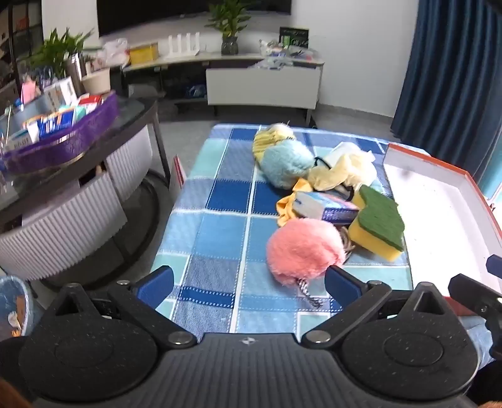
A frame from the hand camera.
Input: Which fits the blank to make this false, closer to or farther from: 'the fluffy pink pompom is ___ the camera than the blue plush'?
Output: farther from
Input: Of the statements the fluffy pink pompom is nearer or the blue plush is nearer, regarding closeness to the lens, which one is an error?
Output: the blue plush is nearer
